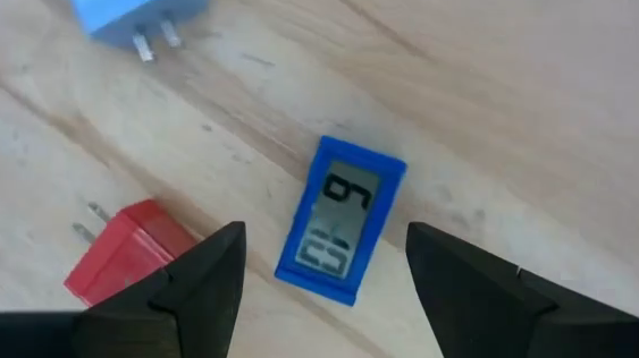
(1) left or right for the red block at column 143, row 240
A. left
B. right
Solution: A
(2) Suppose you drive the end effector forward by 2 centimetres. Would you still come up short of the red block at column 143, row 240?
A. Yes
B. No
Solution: A
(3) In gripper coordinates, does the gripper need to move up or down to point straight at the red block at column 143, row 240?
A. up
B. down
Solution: B
